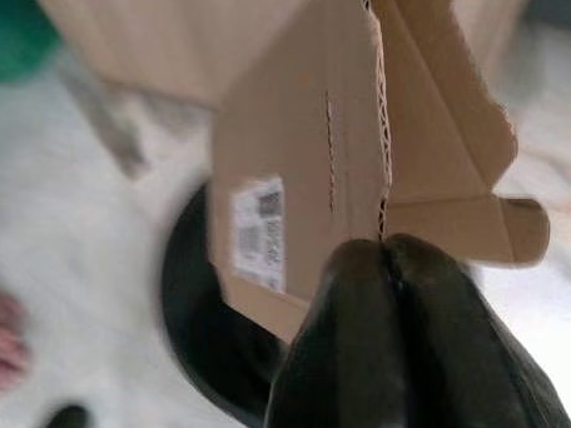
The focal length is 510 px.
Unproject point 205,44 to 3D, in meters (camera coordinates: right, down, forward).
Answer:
(-0.099, -0.211, 0.641)

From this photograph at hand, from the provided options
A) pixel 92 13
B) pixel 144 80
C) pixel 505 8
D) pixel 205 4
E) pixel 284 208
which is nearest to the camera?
pixel 284 208

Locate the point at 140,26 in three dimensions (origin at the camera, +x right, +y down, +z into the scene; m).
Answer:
(-0.184, -0.237, 0.657)

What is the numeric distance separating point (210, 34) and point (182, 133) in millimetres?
276

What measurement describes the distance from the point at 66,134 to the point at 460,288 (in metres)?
0.926

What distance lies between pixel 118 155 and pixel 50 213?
0.464 feet

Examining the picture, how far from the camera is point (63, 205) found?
2.764ft

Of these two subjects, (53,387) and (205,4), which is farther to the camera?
(53,387)

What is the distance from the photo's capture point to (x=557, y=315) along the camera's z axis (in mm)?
687

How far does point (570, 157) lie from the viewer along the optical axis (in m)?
0.799

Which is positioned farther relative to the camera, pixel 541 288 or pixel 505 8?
pixel 541 288

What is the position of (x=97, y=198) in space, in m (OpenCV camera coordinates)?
(-0.305, -0.024, 0.839)

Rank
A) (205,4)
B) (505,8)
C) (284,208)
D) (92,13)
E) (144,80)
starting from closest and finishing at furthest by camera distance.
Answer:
(284,208)
(505,8)
(205,4)
(92,13)
(144,80)

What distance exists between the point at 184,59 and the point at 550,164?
58.3 centimetres

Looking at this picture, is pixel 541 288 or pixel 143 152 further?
pixel 143 152

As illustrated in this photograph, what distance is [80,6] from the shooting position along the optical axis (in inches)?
26.23

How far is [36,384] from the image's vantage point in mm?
710

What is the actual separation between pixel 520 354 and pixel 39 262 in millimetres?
855

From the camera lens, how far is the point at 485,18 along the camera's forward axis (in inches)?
17.55

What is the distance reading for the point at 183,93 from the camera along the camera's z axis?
30.99 inches

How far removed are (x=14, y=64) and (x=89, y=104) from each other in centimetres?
14.7

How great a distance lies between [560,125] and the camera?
82.3 cm

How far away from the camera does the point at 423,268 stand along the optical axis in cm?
7.4
